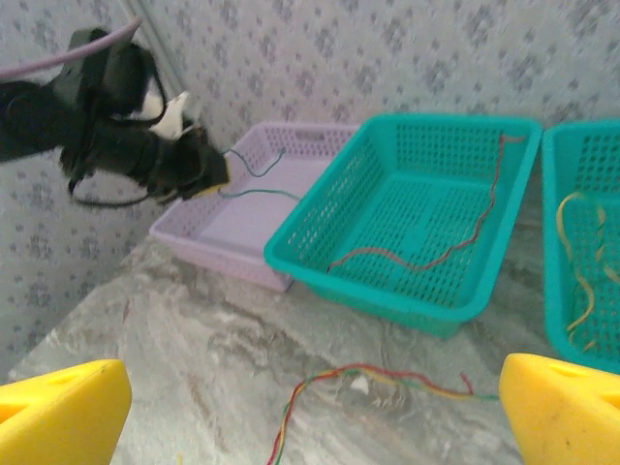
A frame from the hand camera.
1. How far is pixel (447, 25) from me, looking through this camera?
50.3 cm
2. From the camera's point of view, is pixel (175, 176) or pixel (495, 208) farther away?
pixel (495, 208)
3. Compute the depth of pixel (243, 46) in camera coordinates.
68.4 cm
